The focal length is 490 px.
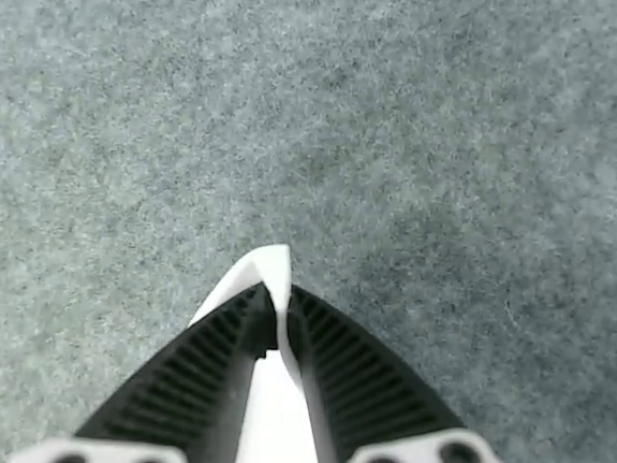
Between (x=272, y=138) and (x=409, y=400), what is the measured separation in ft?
0.34

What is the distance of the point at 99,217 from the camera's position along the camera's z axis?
0.588ft

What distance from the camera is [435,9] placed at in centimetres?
15.7

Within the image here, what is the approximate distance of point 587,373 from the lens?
5.59 inches

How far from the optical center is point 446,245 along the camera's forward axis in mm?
152

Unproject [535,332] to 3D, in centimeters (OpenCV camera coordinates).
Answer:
(6.7, 3.0, 14.5)

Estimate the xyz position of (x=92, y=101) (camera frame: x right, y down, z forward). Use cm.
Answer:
(-8.0, -4.8, 18.2)

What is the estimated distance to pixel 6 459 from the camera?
0.597 ft

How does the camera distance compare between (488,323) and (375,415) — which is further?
(488,323)

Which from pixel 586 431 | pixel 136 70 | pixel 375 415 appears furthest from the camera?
pixel 136 70

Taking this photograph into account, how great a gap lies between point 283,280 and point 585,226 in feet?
0.29

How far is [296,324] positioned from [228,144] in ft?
0.25

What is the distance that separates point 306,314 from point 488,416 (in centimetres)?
6.9

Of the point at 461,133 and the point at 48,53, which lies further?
the point at 48,53

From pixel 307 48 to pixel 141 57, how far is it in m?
0.06

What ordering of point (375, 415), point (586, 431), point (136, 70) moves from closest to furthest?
point (375, 415), point (586, 431), point (136, 70)

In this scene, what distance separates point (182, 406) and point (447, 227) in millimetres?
98

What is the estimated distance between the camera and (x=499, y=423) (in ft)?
0.48

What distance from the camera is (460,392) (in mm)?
148

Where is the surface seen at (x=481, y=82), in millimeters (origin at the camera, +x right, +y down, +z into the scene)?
(54, -47, 153)

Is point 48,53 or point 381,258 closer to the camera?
point 381,258

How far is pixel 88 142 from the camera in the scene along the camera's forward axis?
182 millimetres

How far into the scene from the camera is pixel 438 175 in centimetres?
15.4
